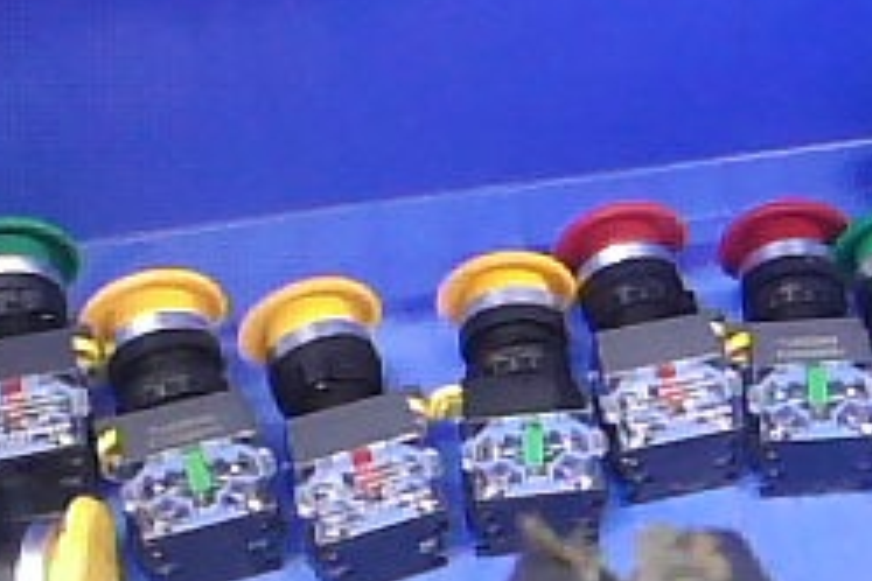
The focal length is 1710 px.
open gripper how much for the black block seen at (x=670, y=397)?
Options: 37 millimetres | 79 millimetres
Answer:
37 millimetres
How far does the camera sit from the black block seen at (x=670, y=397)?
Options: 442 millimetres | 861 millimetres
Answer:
442 millimetres
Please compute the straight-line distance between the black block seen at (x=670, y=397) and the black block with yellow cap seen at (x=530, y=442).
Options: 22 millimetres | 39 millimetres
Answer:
39 millimetres
